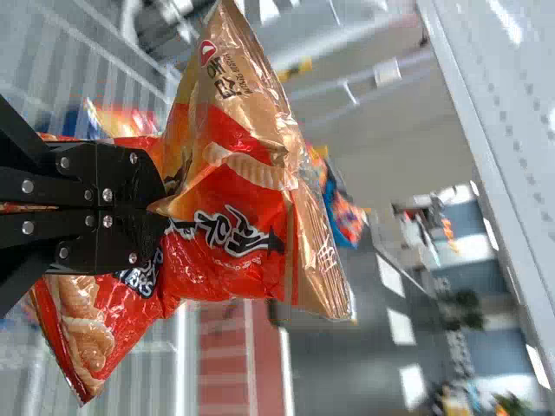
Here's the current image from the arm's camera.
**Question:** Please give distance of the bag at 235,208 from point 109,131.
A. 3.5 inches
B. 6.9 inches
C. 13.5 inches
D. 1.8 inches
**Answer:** C

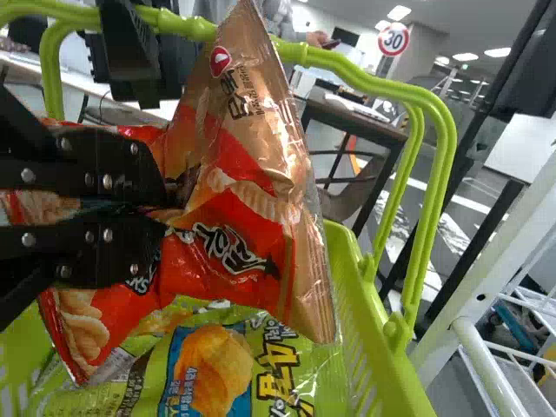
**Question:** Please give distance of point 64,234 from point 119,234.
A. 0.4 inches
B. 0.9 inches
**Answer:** B

